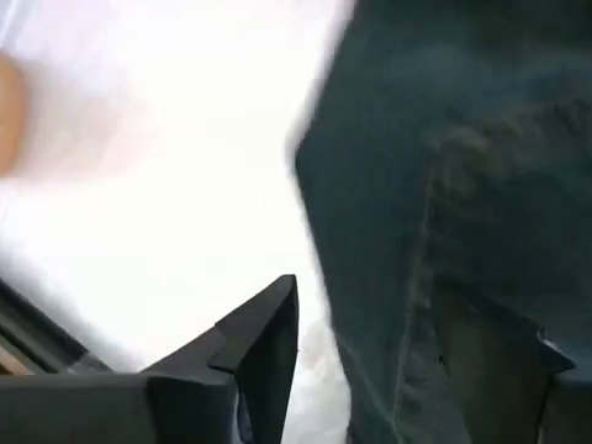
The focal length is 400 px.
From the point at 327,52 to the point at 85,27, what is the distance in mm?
132

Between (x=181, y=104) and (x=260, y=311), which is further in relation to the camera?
(x=181, y=104)

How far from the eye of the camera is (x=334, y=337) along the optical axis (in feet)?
0.66

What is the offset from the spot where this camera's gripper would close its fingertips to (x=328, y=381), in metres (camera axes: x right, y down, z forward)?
(-0.002, 0.063, 0.097)

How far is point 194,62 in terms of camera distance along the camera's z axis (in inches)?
8.14

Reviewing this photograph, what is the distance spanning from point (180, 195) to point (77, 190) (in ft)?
0.21

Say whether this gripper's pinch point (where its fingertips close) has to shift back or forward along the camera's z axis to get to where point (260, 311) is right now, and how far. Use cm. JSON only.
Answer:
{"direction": "back", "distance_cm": 2.6}

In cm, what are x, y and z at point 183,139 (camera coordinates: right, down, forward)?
(-5.8, -4.3, 21.2)

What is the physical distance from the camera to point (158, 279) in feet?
0.74

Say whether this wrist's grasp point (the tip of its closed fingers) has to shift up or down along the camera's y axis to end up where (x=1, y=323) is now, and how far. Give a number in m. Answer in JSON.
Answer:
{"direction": "down", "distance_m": 0.039}

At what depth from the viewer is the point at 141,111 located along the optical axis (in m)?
0.22

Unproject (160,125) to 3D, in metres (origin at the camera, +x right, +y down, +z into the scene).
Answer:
(-0.070, -0.051, 0.215)

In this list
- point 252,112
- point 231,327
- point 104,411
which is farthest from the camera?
point 252,112

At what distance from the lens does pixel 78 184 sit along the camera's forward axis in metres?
0.23

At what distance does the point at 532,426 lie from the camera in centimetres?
5.9

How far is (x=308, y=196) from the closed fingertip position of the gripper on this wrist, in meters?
0.10

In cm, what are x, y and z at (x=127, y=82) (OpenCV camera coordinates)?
(-8.8, -7.4, 21.7)

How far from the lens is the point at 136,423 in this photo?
3.7 cm

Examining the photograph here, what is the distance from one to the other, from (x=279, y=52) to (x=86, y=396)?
18.6 centimetres

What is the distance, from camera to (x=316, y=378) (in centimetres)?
20.7

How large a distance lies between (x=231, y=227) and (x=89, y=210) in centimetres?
8.5

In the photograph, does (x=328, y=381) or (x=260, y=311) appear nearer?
(x=260, y=311)

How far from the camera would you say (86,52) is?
0.22 metres

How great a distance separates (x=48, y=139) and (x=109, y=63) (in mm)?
56

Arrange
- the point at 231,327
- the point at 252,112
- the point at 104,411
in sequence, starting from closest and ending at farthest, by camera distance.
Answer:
the point at 104,411 < the point at 231,327 < the point at 252,112
